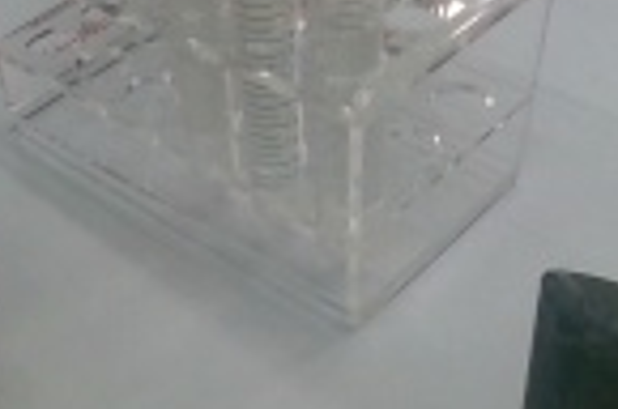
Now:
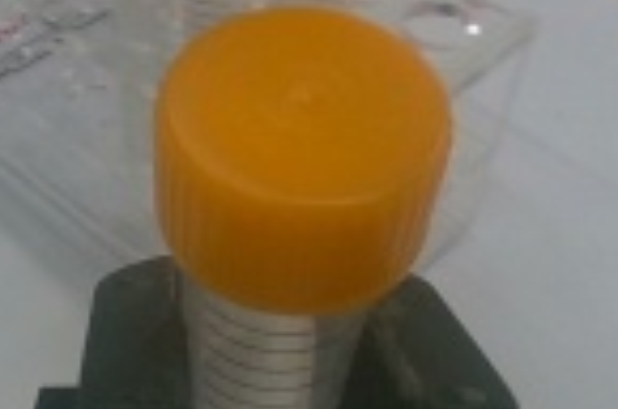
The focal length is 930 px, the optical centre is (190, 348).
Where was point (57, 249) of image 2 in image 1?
[125, 231]
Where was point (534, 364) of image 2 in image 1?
hidden
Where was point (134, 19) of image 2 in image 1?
out of view
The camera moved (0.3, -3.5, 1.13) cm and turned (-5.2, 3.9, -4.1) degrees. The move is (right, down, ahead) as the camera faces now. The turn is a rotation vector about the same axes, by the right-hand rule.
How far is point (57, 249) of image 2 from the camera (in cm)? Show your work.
Match in image 1: (125, 231)
Lens distortion: small
Without the rotation = (125, 231) rotated by (5.2, -3.9, 4.1) degrees = (71, 136)
Parallax in y = 136 - 249 = -113 px
Pixels from centre = 136 - 348 = -212 px
Depth = (focal length · move down - pixels from centre · move ahead) / parallax = (930 · (-3.5) - (-212) · 1.13) / (-113) = (-3255 - (-239.56)) / (-113) = -3015.44 / (-113) = 26.7 cm
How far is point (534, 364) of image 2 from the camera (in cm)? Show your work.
Match in image 1: hidden, so can't triangulate
Estimated depth ≈ 24.6 cm
